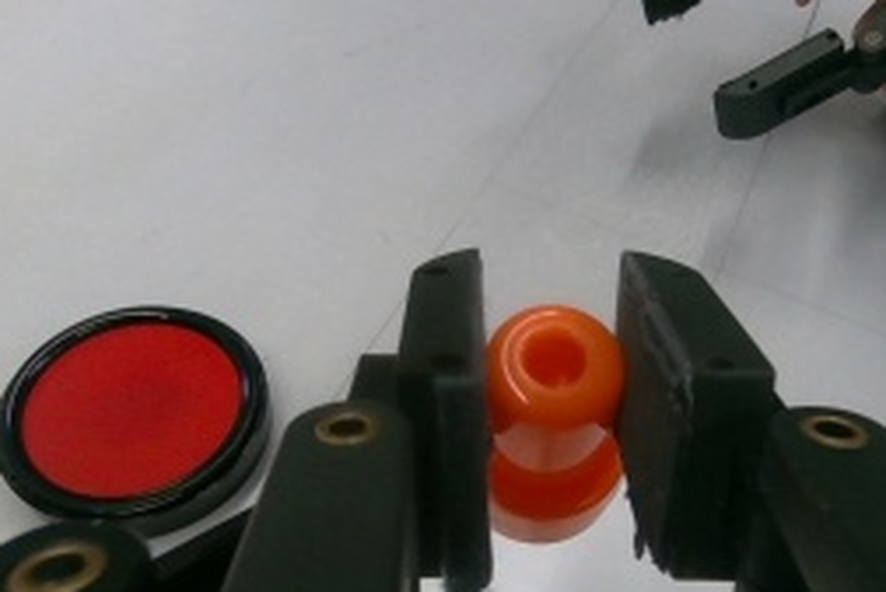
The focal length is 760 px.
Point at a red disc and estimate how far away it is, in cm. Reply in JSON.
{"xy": [134, 401], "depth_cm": 20.2}
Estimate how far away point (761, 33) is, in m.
0.374
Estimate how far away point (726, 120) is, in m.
0.243
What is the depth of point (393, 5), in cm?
35.2
